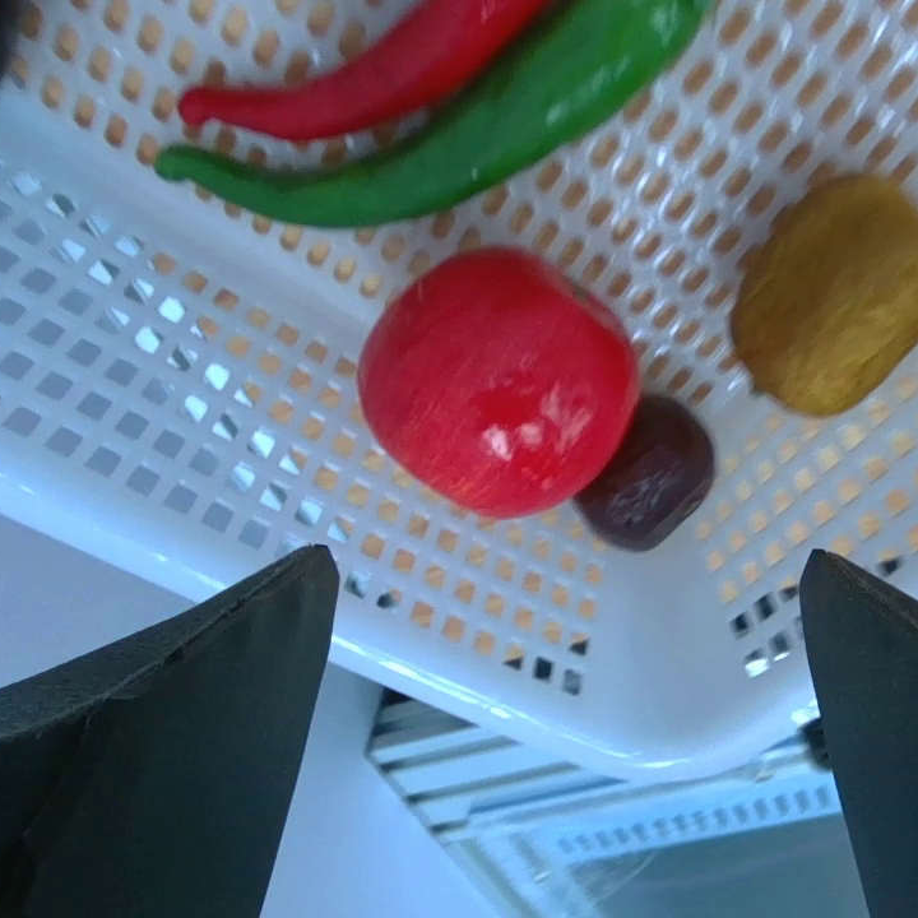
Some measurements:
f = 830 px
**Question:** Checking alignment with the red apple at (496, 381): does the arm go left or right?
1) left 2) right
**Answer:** 1) left

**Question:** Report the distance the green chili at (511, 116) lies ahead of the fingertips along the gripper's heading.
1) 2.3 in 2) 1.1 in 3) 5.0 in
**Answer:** 3) 5.0 in

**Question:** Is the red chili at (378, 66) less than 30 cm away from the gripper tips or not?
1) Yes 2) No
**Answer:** 1) Yes

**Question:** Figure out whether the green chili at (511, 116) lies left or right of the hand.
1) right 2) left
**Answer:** 2) left

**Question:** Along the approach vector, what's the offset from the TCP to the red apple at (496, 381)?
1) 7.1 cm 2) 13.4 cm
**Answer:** 1) 7.1 cm

